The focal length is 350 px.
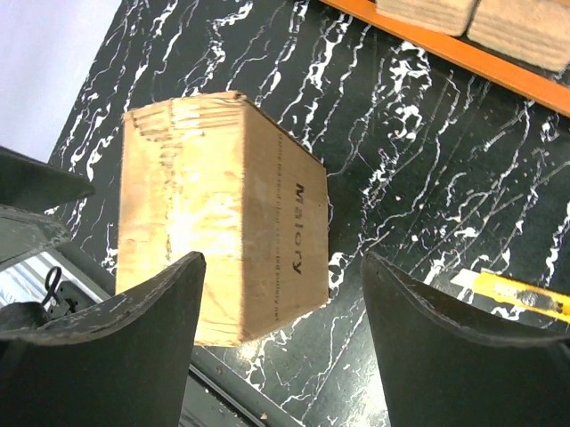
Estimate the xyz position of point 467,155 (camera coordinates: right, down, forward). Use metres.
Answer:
(0.195, -0.068, 0.378)

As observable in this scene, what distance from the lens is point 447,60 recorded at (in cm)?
39.5

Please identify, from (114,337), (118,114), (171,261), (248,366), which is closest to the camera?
(114,337)

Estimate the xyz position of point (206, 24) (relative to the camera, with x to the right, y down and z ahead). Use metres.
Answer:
(-0.124, -0.290, 0.520)

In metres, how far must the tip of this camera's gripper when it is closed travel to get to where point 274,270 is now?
0.107

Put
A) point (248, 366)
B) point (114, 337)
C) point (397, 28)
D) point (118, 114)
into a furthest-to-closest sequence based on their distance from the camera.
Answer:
1. point (118, 114)
2. point (248, 366)
3. point (397, 28)
4. point (114, 337)

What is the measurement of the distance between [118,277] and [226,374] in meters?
0.262

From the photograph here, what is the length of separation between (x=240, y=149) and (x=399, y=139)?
245 millimetres

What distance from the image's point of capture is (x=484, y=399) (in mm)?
61

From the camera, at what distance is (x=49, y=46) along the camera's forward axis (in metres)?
0.570

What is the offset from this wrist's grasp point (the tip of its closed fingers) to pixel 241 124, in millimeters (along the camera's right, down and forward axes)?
(-29, -80, 78)

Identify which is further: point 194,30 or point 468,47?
point 194,30

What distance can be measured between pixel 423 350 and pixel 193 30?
57.3 cm

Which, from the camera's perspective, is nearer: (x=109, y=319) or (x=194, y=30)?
(x=109, y=319)

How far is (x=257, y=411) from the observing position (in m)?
0.436

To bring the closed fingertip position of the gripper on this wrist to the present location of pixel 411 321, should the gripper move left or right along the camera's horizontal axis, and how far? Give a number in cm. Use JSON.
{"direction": "right", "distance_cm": 3.4}

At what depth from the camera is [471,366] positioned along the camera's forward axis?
0.202 feet

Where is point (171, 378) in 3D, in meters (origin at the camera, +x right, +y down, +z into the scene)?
(-0.036, 0.049, 0.105)

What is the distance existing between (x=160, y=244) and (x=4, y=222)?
0.085 m

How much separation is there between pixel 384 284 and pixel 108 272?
0.530 meters

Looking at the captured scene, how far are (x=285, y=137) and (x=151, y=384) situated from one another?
0.231 m

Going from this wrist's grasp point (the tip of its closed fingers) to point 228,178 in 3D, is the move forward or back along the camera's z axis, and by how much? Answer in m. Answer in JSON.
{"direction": "forward", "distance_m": 0.076}

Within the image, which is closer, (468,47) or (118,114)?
(468,47)

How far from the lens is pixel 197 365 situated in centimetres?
47.2

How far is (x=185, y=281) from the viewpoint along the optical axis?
0.120 meters

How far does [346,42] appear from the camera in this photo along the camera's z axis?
0.440m

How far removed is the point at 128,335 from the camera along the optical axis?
78 mm
